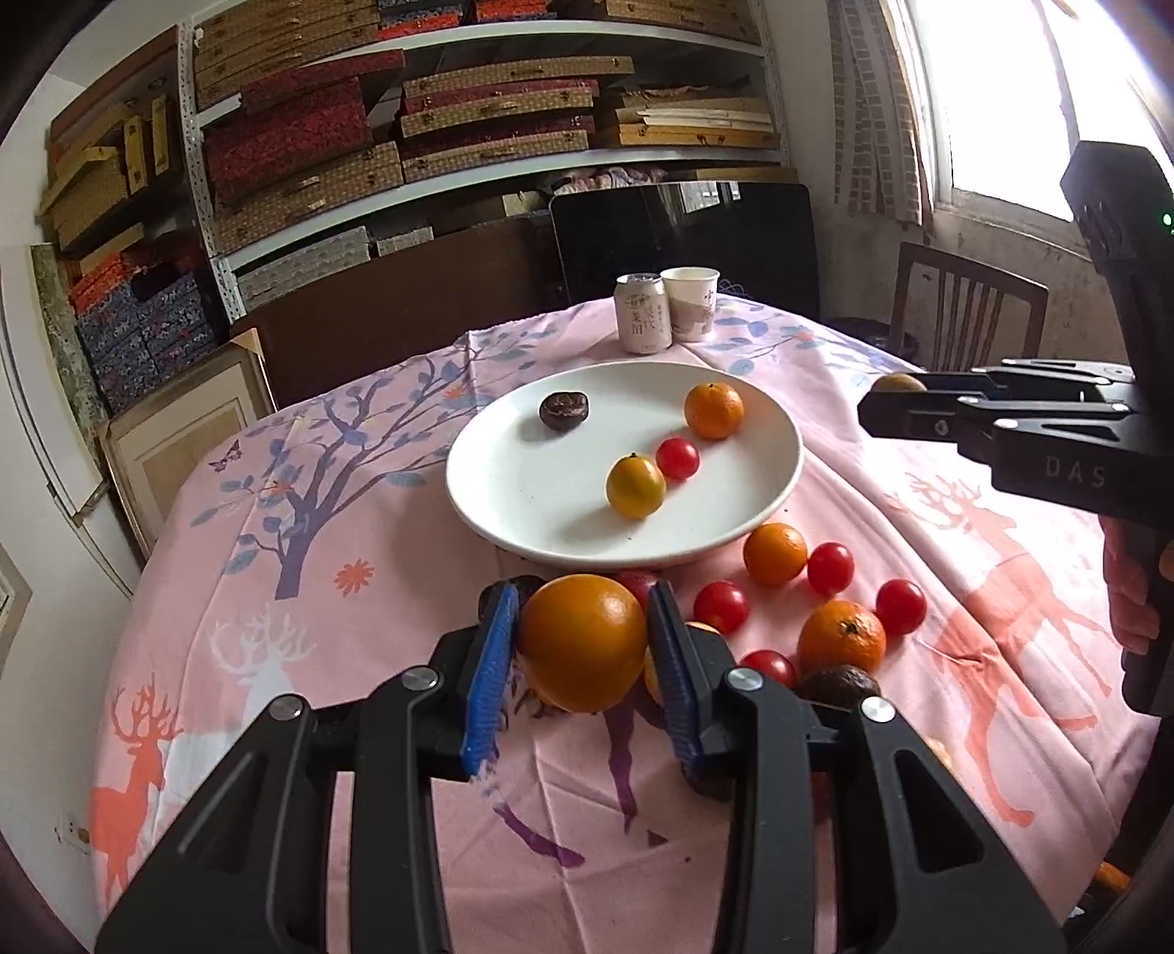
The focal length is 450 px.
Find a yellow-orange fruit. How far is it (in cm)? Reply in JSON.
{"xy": [635, 486], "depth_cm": 27.1}
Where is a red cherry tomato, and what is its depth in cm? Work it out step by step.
Pixel: (677, 457)
Opposite edges: (665, 439), (689, 477)
Apparent size = √((689 − 665)² + (477 − 439)²) = 45 px
Real size ≈ 3.1 cm
Distance = focal length × real size ÷ apparent size = 450 × 3.1 ÷ 45 = 31.0 cm
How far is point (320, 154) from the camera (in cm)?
73.3
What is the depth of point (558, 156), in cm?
104.9
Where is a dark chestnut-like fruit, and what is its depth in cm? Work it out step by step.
Pixel: (563, 413)
Opposite edges: (538, 412), (588, 412)
Apparent size = 588 − 538 = 50 px
Real size ≈ 4.3 cm
Distance = focal length × real size ÷ apparent size = 450 × 4.3 ÷ 50 = 38.7 cm
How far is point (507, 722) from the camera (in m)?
0.20
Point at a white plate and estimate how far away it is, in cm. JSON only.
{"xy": [514, 500], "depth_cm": 32.0}
